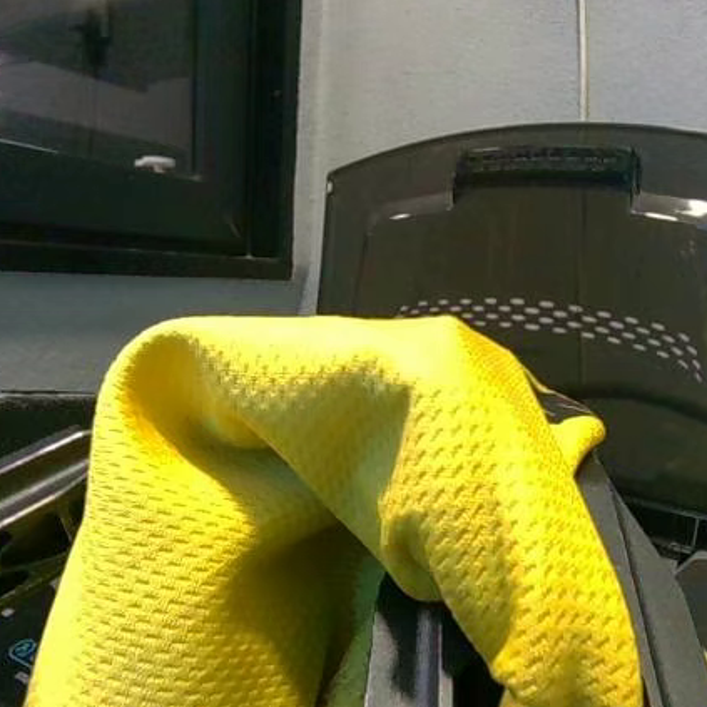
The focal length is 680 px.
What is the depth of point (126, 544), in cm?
6.8
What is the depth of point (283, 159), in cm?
78.9
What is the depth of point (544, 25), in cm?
69.3
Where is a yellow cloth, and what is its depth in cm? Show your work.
Pixel: (279, 458)
Opposite edges: (77, 537), (597, 537)
Size in pixels = 597 − 77 = 520 px
True size ≈ 5.4 cm
Depth = focal length × true size ÷ size in pixels = 680 × 5.4 ÷ 520 = 7.1 cm
